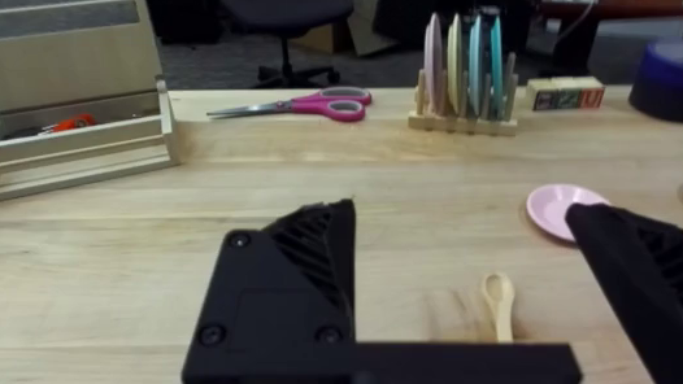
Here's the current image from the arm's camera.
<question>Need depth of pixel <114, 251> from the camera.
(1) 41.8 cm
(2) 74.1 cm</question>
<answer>(1)</answer>
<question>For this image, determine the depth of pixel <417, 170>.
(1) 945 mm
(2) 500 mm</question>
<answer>(2)</answer>
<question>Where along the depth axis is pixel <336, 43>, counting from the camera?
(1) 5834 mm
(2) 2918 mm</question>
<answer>(2)</answer>
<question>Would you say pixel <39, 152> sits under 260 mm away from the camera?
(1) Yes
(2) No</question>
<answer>(2)</answer>
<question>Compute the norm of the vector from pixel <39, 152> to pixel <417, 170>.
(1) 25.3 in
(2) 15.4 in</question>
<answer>(2)</answer>
